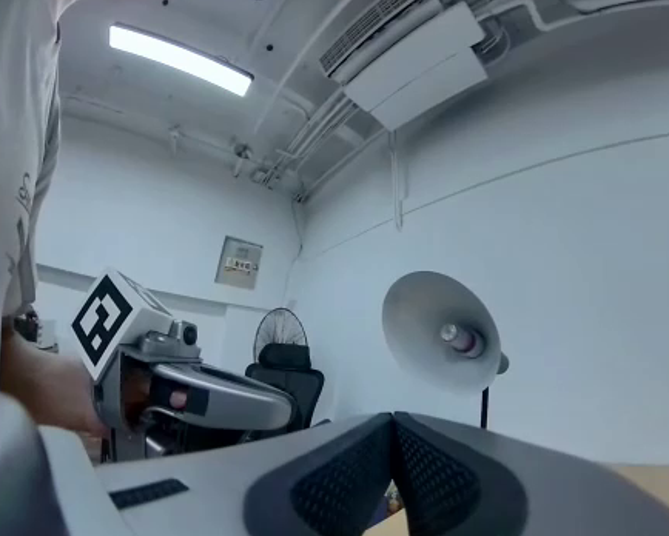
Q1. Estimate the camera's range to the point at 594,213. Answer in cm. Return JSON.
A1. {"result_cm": 60.3}

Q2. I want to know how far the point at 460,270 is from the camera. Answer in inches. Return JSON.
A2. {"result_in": 44.7}

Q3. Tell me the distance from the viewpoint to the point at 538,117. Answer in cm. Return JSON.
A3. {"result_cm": 91.6}

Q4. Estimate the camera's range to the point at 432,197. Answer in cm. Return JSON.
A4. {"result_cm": 146.4}

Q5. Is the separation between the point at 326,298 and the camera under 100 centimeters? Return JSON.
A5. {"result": false}

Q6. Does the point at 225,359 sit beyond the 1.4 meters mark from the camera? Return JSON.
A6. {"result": true}

